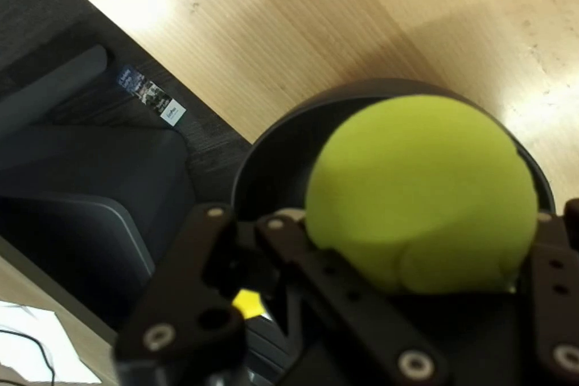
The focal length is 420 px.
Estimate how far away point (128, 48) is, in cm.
108.6
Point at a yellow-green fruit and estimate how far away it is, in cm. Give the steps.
Position in the image: (421, 194)
Endpoints: (307, 194), (535, 194)
Apparent size = 535 − 307 = 228 px
Physical size ≈ 5.9 cm
Depth = focal length × physical size / apparent size = 420 × 5.9 / 228 = 10.9 cm
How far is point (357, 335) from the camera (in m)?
0.074
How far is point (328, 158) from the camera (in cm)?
11.5
